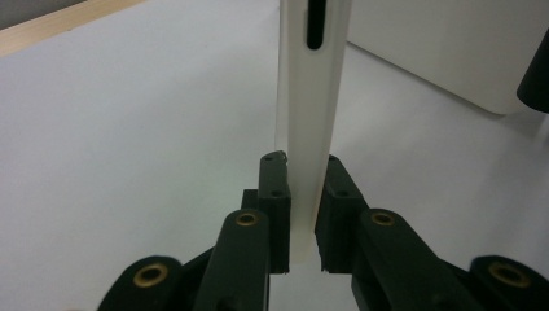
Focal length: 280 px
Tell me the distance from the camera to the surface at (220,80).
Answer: 25.5 cm
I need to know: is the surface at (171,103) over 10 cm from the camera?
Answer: yes
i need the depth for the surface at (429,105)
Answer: 24.5 cm
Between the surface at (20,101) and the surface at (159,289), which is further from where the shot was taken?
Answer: the surface at (20,101)
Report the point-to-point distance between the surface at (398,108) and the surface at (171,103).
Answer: 19.4 cm
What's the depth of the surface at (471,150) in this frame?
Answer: 21.7 cm
